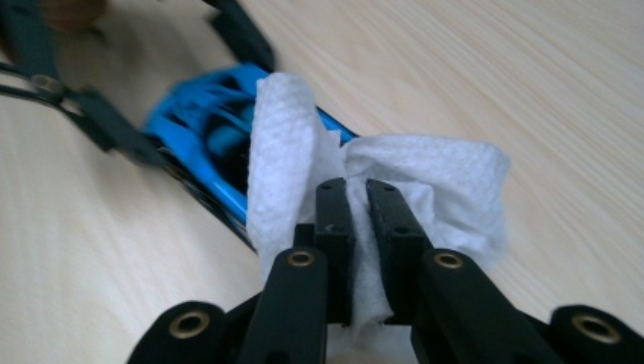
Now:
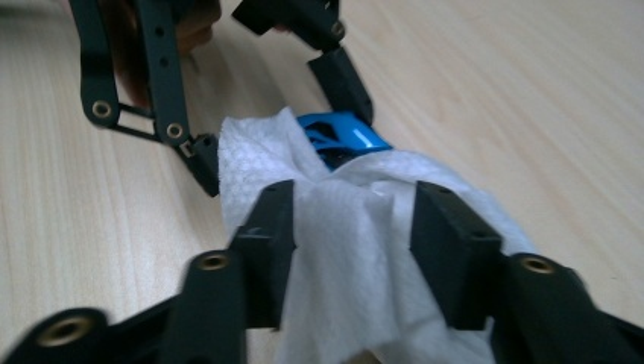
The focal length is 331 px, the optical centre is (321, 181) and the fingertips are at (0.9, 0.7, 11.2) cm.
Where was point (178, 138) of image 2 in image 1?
[50, 90]
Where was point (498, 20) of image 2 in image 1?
out of view
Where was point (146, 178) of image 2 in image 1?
[49, 149]
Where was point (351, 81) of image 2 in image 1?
[248, 30]
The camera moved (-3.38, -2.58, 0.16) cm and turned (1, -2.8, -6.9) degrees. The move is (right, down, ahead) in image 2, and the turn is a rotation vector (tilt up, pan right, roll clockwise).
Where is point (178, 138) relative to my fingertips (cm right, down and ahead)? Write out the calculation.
In image 1: (50, 90)
Lens distortion: small
With the camera's turn undone = (50, 90) rotated by (-1, 2.8, 6.9) degrees = (89, 70)
Disparity in x = 89 - 178 = -89 px
Pixels from centre = 89 - 321 = -232 px
Depth = (focal length * move right - pixels from centre * move ahead) / disparity = (331 * (-3.38) - (-232) * 0.16) / (-89) = (-1118.78 - (-37.12)) / (-89) = -1081.66 / (-89) = 12.2 cm
Right of the camera = (x - centre x) * depth / focal length = (178 - 321) * 12.2 / 331 = -5.3 cm
Down from the camera = (y - centre y) * depth / focal length = (138 - 181) * 12.2 / 331 = -1.6 cm
Offset = (right, down, depth) - fingertips = (-5.3, -1.6, 12.2) - (0.9, 0.7, 11.2) = (-6.2, -2.3, 1.0) cm
Between the fingers? no
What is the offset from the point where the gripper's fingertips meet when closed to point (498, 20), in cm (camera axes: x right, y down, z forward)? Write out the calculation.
In image 1: out of view, so can't triangulate
Depth: about 26.2 cm
Right of the camera: about 14.2 cm
Down from the camera: about -12.9 cm
Offset = (right, down, depth) - fingertips = (14.2, -12.9, 26.2) - (0.9, 0.7, 11.2) = (13.3, -13.6, 15.0) cm
Between the fingers? no
